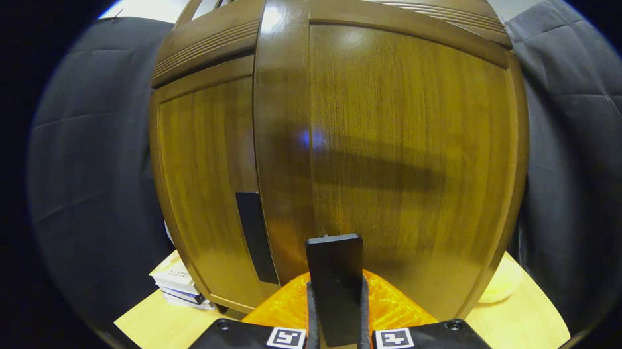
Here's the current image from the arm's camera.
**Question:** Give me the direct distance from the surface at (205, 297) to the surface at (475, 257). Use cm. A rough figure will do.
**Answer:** 54

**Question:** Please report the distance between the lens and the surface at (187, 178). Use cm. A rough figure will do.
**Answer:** 29

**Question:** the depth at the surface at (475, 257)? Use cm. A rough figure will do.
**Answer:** 19

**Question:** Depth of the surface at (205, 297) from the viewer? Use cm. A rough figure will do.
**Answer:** 38

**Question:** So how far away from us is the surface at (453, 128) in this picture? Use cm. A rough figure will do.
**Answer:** 15

